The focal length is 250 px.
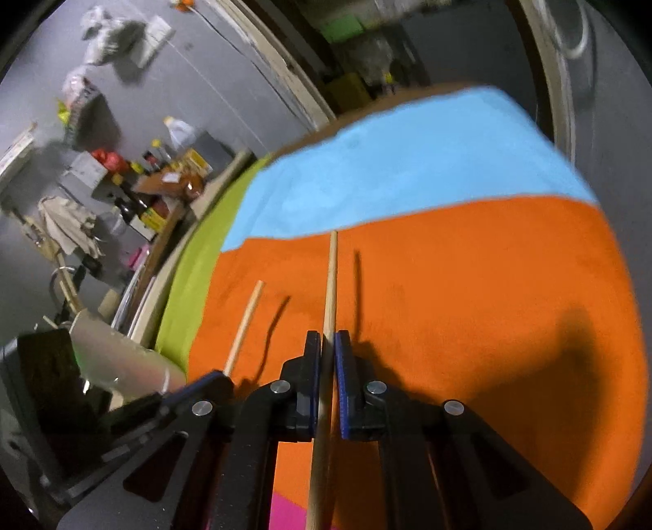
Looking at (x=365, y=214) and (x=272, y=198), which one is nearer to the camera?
(x=365, y=214)

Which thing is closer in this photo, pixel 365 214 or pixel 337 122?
pixel 365 214

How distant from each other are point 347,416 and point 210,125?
0.800m

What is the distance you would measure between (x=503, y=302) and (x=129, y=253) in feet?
3.482

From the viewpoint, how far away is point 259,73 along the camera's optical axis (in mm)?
487

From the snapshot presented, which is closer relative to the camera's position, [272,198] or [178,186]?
[272,198]

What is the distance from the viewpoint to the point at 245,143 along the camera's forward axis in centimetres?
66.4

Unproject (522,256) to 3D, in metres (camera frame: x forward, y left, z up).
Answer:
(0.105, -0.105, 0.005)

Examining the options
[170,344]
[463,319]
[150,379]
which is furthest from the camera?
[170,344]

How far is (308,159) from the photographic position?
0.288 m

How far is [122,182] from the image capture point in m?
0.577

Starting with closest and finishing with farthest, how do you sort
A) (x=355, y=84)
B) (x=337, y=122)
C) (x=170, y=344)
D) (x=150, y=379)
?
(x=150, y=379) < (x=170, y=344) < (x=337, y=122) < (x=355, y=84)

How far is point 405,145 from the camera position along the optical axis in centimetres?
20.7

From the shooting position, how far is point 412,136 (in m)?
0.208

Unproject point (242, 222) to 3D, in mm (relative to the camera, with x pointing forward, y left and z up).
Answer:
(290, 100, 52)

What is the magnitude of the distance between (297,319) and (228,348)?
0.246 feet

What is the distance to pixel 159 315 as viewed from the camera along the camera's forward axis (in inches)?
14.59

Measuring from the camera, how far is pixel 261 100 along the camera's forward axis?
55.3 centimetres

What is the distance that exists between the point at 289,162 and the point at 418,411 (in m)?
0.318

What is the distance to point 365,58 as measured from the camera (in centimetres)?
127.1

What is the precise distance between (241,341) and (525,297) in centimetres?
18.0

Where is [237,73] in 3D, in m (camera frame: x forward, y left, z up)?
(0.486, 0.229, 0.501)

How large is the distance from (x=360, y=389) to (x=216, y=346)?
0.558 feet
